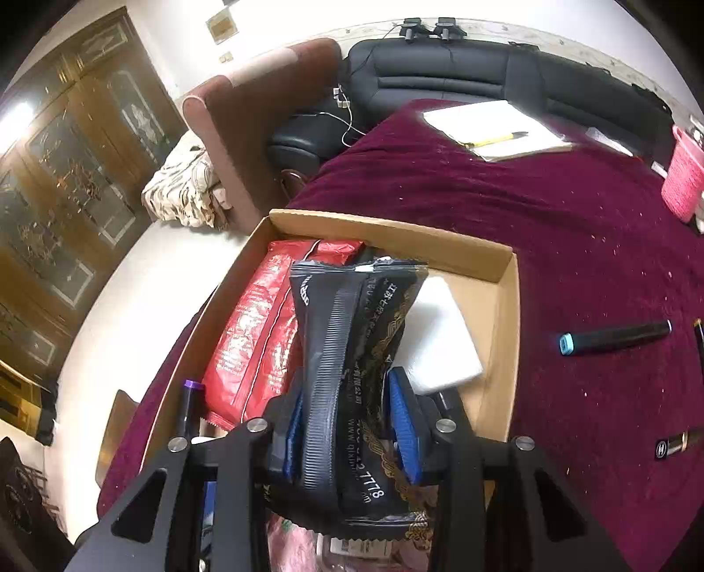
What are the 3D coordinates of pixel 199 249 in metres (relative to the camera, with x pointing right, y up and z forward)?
(-1.015, 0.365, 1.626)

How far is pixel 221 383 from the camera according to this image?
6.45 inches

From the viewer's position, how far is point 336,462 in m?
0.072

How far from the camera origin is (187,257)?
1.625 m

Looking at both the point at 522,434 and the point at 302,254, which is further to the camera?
the point at 302,254

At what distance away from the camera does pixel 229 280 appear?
198 millimetres

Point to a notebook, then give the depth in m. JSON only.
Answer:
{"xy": [497, 128], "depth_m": 0.299}

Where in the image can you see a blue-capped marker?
(616, 337)

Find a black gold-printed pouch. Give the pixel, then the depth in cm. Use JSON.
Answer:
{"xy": [352, 352], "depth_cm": 9.7}

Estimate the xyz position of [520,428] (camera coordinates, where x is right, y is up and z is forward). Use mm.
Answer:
(110, -80, 133)

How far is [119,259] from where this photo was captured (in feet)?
6.450

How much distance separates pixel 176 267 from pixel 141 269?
1.781ft

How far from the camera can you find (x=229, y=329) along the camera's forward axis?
181 millimetres

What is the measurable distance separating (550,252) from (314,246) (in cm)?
20.7

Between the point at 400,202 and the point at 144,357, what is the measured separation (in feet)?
5.583

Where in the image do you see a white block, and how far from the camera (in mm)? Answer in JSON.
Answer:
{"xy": [440, 343], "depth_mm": 142}

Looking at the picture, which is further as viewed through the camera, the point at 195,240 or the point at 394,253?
the point at 195,240

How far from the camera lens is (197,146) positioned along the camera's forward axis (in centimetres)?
174.1

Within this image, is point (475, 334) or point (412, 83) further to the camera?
point (412, 83)

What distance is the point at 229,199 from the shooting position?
4.064 ft

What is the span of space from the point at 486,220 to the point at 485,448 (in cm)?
21.8

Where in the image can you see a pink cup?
(684, 185)

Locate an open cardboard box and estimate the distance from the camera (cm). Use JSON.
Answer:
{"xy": [387, 233], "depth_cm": 19.1}
